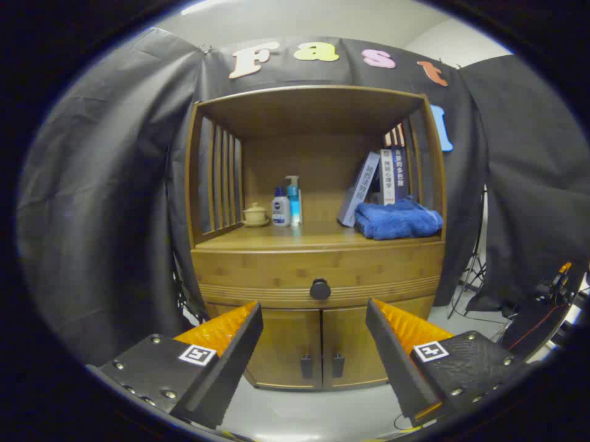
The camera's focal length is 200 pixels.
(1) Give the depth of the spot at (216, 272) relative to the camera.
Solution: Roughly 15.1 in.
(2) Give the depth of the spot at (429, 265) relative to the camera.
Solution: Roughly 13.3 in.
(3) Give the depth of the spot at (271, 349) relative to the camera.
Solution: Roughly 16.3 in.
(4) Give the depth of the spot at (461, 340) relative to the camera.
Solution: Roughly 2.1 in.
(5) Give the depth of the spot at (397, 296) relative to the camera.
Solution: Roughly 14.0 in.
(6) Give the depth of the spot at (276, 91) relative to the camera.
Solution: Roughly 13.8 in.
